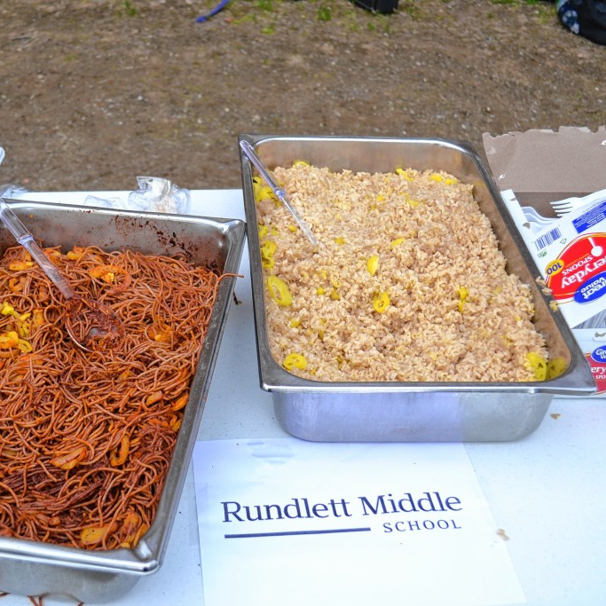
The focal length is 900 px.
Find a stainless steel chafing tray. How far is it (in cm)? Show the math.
Position in the image: (409, 396)
Edges: (310, 137), (475, 440)
Size in the image = sqrt((475 - 310)^2 + (440 - 137)^2) = 345 px
Physical size ≈ 34.6 cm
Depth = focal length * physical size / size in the image = 900 * 34.6 / 345 = 90.3 cm
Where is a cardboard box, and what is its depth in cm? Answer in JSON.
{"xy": [586, 176], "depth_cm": 111.5}
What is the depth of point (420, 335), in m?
0.995
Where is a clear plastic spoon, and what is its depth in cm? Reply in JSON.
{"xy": [25, 238], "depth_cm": 100.2}
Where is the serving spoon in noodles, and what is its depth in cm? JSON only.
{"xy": [51, 269], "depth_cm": 100.4}
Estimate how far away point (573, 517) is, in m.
0.885
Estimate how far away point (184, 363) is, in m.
0.940
